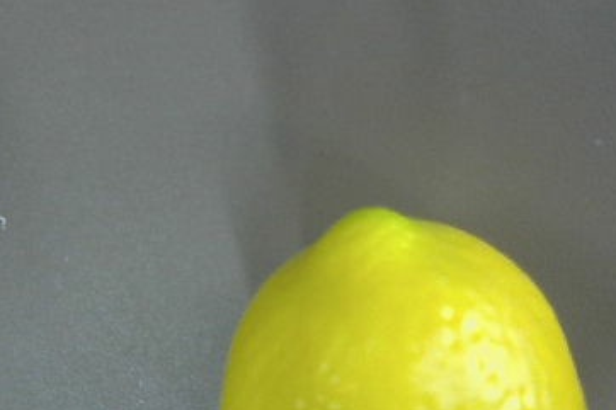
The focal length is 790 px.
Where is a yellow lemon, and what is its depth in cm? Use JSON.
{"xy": [400, 368], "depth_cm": 12.4}
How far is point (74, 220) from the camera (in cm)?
17.7
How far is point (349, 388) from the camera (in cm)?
12.5
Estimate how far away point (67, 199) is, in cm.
17.6
